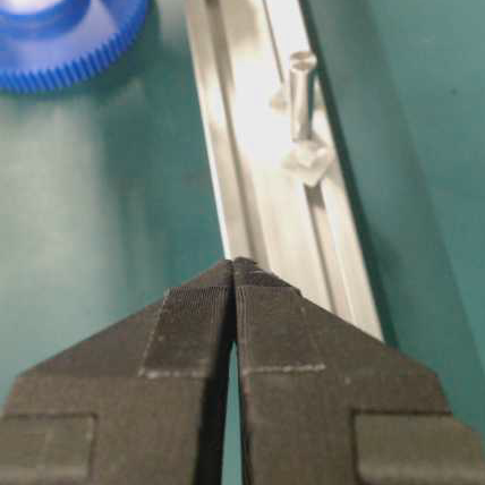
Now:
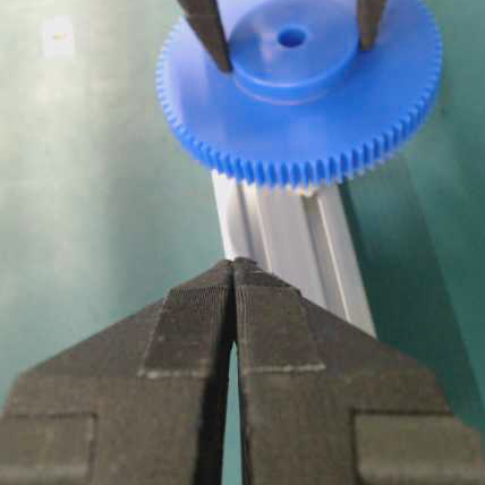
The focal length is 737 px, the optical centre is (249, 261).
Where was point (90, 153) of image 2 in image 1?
[81, 136]
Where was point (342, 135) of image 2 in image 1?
moved
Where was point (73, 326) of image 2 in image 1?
[65, 322]
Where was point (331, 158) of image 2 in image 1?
moved
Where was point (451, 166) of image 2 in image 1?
[460, 151]
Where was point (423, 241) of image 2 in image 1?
[431, 232]
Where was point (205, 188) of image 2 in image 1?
[203, 174]
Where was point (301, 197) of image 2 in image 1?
[304, 187]
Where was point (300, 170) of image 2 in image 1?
moved
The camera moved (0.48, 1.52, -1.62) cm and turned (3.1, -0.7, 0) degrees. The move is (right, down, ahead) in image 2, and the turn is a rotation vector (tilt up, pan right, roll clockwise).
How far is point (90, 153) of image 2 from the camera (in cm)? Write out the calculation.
In image 1: (81, 136)
Lens distortion: small
Corrected for the turn = (81, 136) rotated by (-3.1, 0.7, 0) degrees = (92, 177)
Shift in y = 177 - 153 = 24 px
Pixels from centre = 177 - 261 = -84 px
Depth = (focal length × move down - pixels from centre × move ahead) / shift = (737 × 1.52 - (-84) × (-1.62)) / 24 = (1120.24 - 136.08) / 24 = 984.16 / 24 = 41.0 cm
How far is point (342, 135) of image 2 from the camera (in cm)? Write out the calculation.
In image 1: it moved, so can't triangulate
Depth by eye ≈ 24.6 cm
